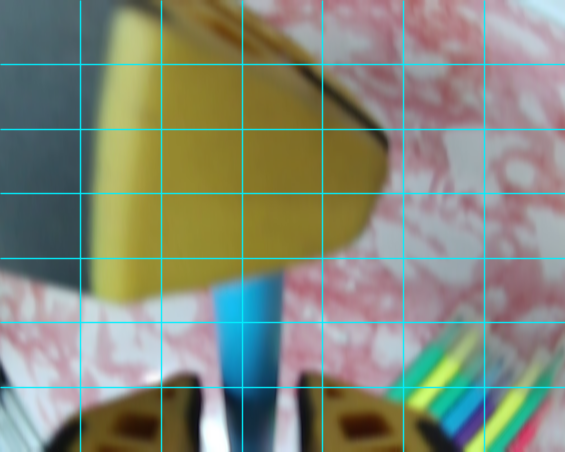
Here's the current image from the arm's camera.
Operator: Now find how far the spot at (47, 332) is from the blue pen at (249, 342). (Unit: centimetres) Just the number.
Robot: 34.7
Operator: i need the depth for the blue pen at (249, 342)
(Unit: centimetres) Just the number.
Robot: 7.6
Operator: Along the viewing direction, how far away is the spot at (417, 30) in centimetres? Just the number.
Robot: 32.3
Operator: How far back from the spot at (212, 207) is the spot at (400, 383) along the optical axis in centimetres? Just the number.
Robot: 18.1
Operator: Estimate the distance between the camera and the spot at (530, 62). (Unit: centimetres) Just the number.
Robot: 27.9
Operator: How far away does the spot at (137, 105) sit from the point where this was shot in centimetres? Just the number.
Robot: 3.2
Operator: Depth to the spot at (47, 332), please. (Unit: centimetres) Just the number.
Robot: 31.7
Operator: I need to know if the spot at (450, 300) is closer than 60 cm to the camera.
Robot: yes
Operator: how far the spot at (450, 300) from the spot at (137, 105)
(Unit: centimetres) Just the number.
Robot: 25.6
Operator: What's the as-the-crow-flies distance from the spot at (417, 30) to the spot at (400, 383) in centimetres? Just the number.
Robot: 32.3
